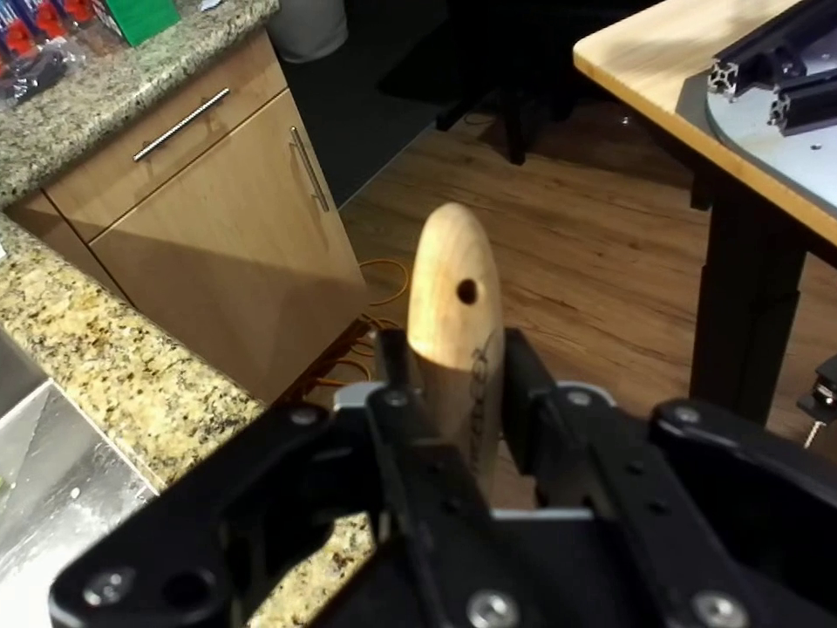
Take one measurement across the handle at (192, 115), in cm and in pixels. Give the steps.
Real size ≈ 19.7 cm
Edge pixels: (133, 159), (228, 89)
Apparent size = √((228 − 133)² + (159 − 89)²) = 118 px
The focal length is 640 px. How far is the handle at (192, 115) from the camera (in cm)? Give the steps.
Distance = focal length × real size ÷ apparent size = 640 × 19.7 ÷ 118 = 106.8 cm
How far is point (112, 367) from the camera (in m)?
0.548
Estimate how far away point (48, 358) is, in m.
0.585
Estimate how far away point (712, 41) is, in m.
0.574
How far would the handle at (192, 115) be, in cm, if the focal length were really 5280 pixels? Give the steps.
Distance = focal length × real size ÷ apparent size = 5280 × 19.7 ÷ 118 = 881.5 cm
